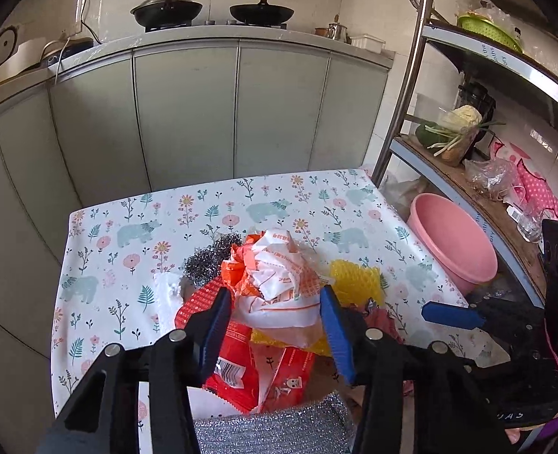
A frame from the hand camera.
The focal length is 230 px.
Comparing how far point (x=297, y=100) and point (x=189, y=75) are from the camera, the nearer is point (x=189, y=75).
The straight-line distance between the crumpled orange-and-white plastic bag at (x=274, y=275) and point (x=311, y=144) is 1095 mm.
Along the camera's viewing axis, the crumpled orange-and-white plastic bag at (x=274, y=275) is 109 mm out.
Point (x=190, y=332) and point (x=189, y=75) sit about 899 mm from each other.
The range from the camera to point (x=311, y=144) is 1098 mm.
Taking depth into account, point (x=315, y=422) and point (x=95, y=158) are 1074 mm apart.
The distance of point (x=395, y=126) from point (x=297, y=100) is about 485 mm.
